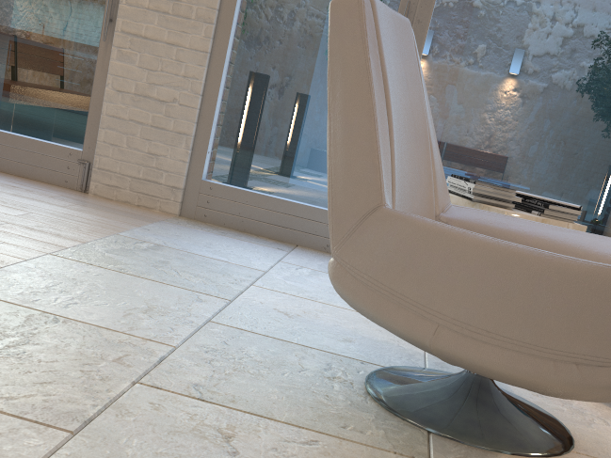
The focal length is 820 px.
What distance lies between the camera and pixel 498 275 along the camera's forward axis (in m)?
1.73

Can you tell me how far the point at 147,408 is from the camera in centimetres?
172

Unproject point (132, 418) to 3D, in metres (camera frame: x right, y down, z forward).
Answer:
(-0.36, 0.39, 1.65)

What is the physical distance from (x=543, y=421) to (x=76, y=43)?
11.5ft

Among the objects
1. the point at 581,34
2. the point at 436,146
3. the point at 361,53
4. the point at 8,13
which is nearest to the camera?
the point at 361,53

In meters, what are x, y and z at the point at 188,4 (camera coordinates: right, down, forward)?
(-0.62, -1.17, 4.50)

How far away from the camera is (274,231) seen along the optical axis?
4.59 metres

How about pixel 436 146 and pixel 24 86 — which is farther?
pixel 24 86

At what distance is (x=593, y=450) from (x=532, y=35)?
108 inches

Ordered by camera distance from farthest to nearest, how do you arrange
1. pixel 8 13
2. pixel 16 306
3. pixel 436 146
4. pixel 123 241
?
pixel 8 13 → pixel 123 241 → pixel 436 146 → pixel 16 306

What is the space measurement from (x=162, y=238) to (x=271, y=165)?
3.31 feet

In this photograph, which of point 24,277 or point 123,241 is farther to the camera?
point 123,241

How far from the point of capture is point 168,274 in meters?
3.10

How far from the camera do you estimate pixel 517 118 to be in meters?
4.43

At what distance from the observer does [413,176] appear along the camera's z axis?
2.34 m

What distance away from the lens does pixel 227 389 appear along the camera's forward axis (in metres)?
1.96

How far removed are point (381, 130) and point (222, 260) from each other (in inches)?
66.8

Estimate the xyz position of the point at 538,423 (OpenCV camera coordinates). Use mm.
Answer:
(616, 516, 2156)

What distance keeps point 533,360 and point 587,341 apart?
11cm

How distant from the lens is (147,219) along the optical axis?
4.27m

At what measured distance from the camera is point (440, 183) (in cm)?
253

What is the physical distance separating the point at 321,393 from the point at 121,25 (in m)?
3.06

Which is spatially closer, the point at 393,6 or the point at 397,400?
the point at 397,400
